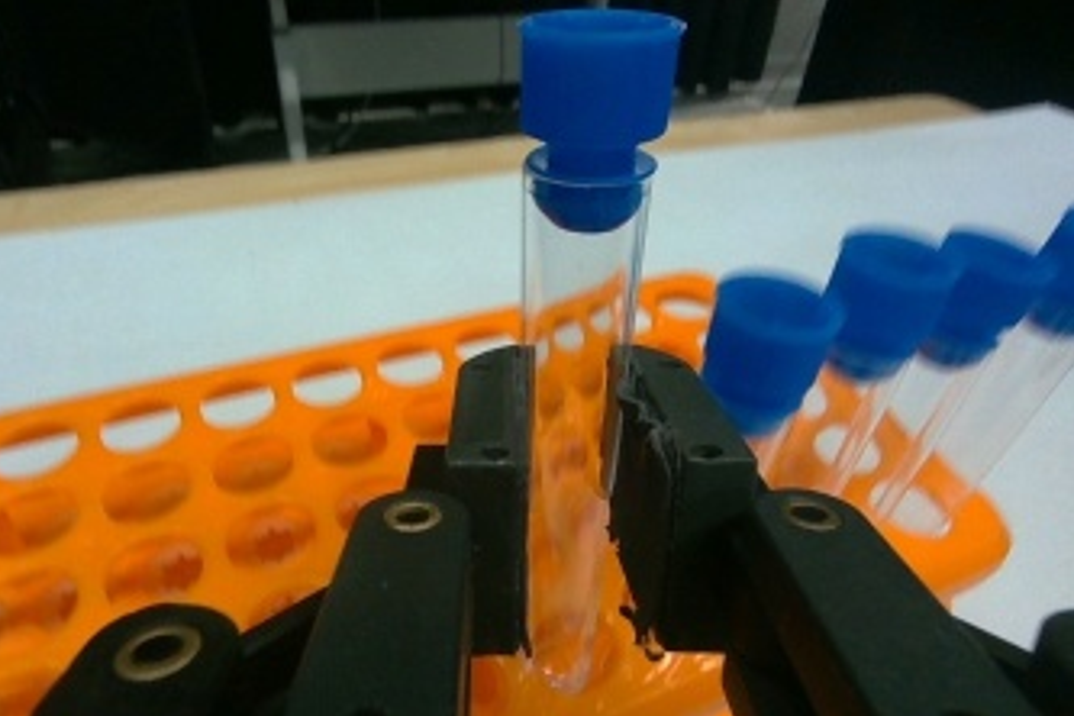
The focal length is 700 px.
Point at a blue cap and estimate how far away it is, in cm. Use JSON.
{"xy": [775, 320], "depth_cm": 8.9}
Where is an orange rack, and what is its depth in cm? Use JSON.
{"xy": [49, 517], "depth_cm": 15.0}
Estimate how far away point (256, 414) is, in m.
0.18
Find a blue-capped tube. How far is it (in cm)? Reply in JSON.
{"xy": [601, 53], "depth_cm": 5.9}
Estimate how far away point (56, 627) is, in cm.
13.4
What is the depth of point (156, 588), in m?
0.14
